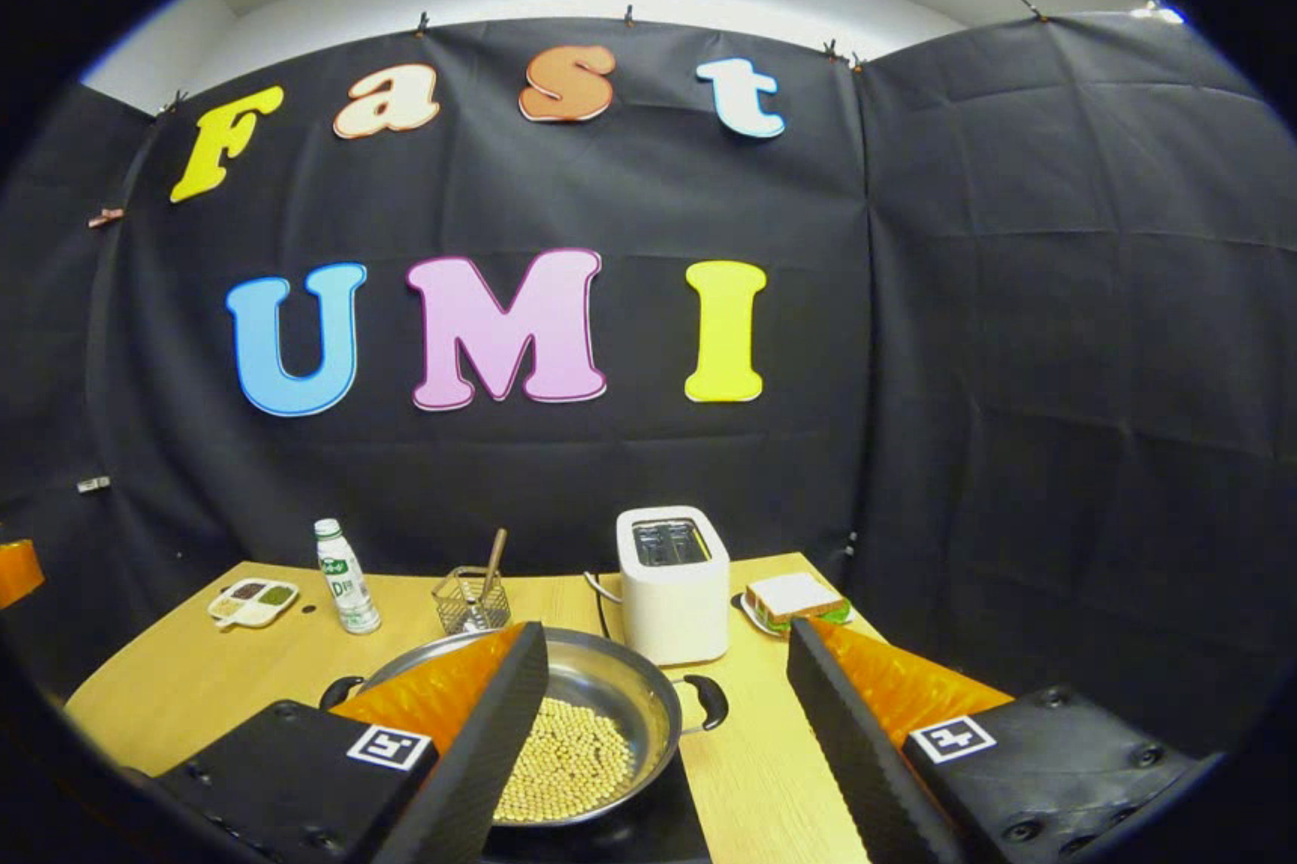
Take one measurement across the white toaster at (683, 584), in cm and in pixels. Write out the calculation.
True size ≈ 12.1 cm
Opposite edges: (623, 590), (729, 581)
Size in the image = √((729 − 623)² + (590 − 581)²) = 106 px
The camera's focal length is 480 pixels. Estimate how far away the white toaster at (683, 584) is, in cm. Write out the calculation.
Depth = focal length × true size ÷ size in the image = 480 × 12.1 ÷ 106 = 54.8 cm
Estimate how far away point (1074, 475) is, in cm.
61.9
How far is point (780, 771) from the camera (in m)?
0.33
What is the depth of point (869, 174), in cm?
102.3
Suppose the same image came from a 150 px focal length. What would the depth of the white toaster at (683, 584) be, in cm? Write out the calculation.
Depth = focal length × true size ÷ size in the image = 150 × 12.1 ÷ 106 = 17.1 cm
